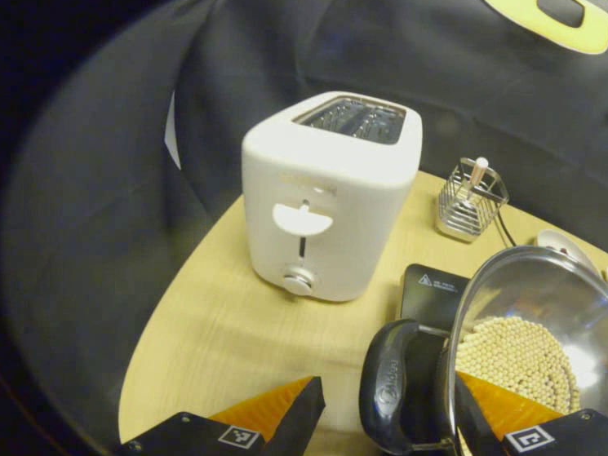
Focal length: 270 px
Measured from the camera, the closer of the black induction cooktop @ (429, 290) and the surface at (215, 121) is the black induction cooktop @ (429, 290).
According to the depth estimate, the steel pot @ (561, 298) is 0.161 m from the camera.
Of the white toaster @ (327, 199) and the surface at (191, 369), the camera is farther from the surface at (191, 369).
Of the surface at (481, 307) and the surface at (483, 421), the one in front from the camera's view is the surface at (483, 421).
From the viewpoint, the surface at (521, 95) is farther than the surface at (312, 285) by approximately 0.085 m.
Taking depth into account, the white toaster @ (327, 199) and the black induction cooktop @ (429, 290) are 0.145 m apart.
